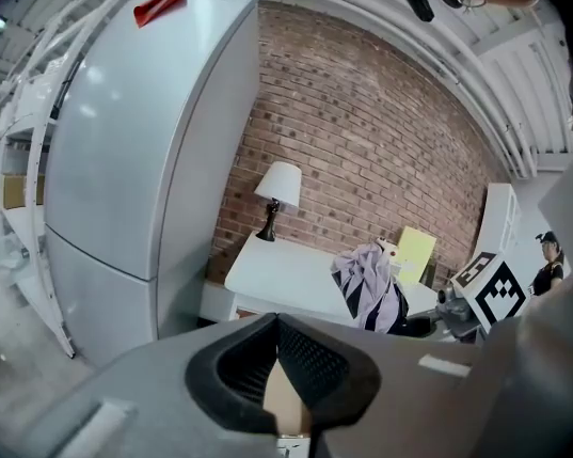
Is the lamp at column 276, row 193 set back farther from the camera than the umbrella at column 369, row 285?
yes

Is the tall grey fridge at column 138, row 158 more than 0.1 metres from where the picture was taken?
yes

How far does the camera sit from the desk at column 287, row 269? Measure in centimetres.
In this image, the depth of the desk at column 287, row 269 is roughly 49.4 centimetres.

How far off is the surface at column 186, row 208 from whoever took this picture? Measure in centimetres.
The surface at column 186, row 208 sits 39.9 centimetres from the camera.

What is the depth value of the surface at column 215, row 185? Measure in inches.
Measured from the camera, the surface at column 215, row 185 is 23.3 inches away.

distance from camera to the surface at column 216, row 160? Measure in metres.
The depth of the surface at column 216, row 160 is 0.517 metres.

